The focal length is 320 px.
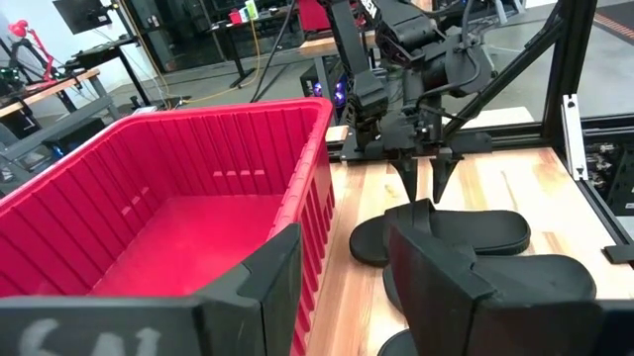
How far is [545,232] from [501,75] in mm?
291

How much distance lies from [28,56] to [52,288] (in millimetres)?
3995

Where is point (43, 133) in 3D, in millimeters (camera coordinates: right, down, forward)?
(-2522, -430, 2894)

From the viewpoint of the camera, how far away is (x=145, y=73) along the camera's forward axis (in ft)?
16.277

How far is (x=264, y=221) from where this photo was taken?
63.8 centimetres

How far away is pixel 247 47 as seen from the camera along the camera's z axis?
16.692 feet

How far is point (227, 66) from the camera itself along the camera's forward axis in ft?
17.690

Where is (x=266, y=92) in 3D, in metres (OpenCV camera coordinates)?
(-0.654, -1.108, 4.006)

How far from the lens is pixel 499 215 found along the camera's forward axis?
492 mm

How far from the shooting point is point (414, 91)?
0.451 metres

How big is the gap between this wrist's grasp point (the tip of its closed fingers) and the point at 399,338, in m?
0.329

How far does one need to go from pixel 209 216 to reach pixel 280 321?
64.9cm

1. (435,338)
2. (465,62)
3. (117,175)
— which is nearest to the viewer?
(435,338)

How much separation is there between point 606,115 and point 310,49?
1538mm

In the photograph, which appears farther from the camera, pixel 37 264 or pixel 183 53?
pixel 183 53

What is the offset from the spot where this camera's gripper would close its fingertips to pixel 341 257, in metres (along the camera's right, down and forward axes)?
(0.026, 0.108, 0.422)

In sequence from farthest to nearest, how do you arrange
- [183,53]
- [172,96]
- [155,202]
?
1. [183,53]
2. [172,96]
3. [155,202]

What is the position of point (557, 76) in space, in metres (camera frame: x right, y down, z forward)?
(0.424, -0.186, 0.565)

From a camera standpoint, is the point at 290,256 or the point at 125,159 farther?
the point at 125,159

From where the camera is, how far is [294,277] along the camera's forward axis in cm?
8.6

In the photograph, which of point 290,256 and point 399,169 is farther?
point 399,169

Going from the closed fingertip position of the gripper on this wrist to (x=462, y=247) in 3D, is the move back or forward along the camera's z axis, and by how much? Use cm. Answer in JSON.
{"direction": "forward", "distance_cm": 32.9}

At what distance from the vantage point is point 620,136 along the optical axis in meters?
0.603

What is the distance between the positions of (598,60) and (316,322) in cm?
393.2

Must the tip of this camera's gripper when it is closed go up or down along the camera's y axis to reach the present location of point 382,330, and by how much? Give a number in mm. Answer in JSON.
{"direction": "down", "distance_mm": 177}

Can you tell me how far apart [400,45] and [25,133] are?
3.858m

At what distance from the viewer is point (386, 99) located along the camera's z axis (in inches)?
24.58
